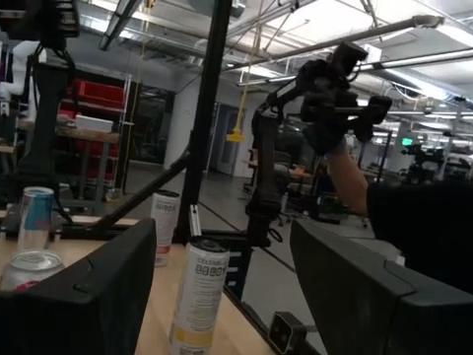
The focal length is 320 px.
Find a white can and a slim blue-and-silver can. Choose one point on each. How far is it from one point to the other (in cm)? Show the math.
White can: at (166, 198), depth ~ 65.3 cm
Slim blue-and-silver can: at (36, 201), depth ~ 58.5 cm
Gap in the image plane ~ 23.1 cm
Depth gap = 65.3 - 58.5 = 6.8 cm
Straight-line distance = sqrt(gap in the image plane**2 + depth gap**2) = sqrt(23.1**2 + 6.8**2) = 24.1 cm
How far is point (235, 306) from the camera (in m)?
0.576
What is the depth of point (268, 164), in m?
0.909
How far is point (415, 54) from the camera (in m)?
3.975
